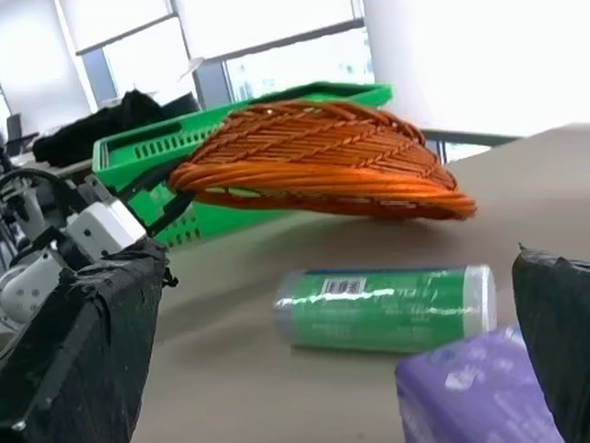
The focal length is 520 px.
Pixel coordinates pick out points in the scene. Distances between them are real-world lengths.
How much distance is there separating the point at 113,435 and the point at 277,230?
0.526m

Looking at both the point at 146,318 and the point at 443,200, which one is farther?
the point at 443,200

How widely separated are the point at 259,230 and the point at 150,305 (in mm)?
523

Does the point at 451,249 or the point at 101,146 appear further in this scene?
the point at 101,146

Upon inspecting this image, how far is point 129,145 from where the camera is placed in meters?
0.821

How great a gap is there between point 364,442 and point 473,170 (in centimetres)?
46.5

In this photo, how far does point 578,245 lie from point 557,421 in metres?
0.372

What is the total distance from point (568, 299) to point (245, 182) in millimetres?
343

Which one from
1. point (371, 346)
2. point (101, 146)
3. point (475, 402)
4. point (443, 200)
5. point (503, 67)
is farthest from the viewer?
point (503, 67)

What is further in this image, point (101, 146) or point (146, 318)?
point (101, 146)

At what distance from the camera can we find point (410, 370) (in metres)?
0.228

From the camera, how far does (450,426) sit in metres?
0.195

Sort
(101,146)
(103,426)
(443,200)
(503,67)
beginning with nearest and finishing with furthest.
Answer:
1. (103,426)
2. (443,200)
3. (101,146)
4. (503,67)

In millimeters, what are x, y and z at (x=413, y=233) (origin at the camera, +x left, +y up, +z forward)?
(-112, -12, 501)

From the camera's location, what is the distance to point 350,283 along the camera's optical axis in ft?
1.121

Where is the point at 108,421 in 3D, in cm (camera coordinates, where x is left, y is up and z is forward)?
(2.6, -2.8, 7.1)

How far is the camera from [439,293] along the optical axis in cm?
31.2

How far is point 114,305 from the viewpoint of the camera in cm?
7.4

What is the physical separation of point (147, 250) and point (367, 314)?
0.250 meters

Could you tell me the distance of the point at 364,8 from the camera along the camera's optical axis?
136.9cm

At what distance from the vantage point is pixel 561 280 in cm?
8.4

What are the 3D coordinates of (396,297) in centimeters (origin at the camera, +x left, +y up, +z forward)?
(-6.2, -4.7, 32.2)

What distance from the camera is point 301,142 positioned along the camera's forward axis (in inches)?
16.94
